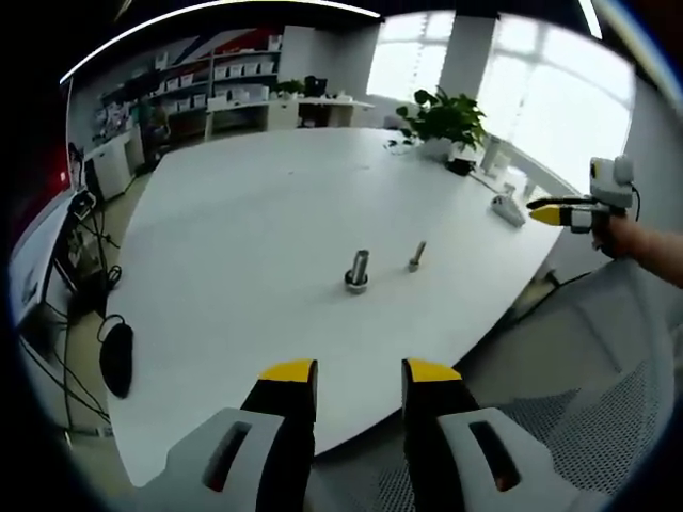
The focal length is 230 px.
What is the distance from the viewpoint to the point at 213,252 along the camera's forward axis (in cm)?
34.4

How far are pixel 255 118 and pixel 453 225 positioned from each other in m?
5.100

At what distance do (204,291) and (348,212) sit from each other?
32.9 cm

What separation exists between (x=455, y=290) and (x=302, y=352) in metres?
0.271

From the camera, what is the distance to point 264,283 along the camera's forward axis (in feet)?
1.049

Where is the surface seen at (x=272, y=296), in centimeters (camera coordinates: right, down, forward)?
(-11.9, 5.1, 30.7)

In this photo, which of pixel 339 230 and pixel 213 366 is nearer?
pixel 213 366

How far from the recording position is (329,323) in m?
0.291

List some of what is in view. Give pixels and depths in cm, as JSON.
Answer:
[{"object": "leafy potted plant", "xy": [444, 112], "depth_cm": 77.8}, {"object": "thinner steel bolt", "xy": [417, 255], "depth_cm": 36.7}, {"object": "rounded office table", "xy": [247, 213], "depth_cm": 43.6}]

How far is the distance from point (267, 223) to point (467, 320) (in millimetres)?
406

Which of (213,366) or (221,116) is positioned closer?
(213,366)

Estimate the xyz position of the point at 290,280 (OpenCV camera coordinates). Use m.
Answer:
(-0.099, 0.030, 0.333)

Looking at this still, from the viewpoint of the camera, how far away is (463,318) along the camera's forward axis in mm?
328

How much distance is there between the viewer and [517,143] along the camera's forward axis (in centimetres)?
182.3

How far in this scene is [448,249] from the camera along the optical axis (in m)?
0.453

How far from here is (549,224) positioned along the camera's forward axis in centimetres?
22.9

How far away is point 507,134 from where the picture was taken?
6.068ft

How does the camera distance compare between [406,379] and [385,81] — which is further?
[385,81]
